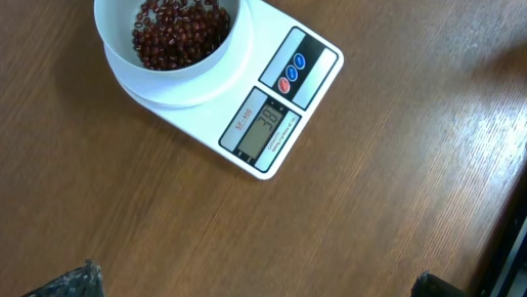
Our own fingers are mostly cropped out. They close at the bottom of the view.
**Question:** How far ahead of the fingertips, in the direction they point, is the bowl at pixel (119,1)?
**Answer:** 25.7 centimetres.

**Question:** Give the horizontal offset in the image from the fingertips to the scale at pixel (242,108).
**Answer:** 1.9 centimetres to the left.

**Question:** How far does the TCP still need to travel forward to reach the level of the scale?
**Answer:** 24.6 centimetres.

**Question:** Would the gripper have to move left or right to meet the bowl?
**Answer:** Left.

